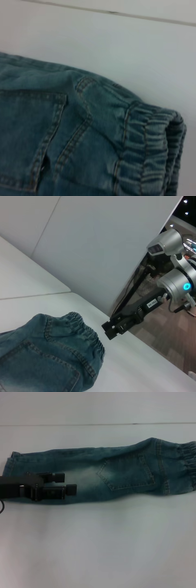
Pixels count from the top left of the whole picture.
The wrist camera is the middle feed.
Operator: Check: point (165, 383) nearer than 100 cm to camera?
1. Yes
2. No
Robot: 1. Yes
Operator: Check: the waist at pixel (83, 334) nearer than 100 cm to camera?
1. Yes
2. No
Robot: 1. Yes
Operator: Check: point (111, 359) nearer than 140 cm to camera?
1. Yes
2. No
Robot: 1. Yes
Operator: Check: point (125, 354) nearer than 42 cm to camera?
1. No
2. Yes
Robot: 1. No
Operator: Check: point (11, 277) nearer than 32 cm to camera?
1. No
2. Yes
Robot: 1. No
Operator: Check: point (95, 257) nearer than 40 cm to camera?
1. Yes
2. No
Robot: 2. No
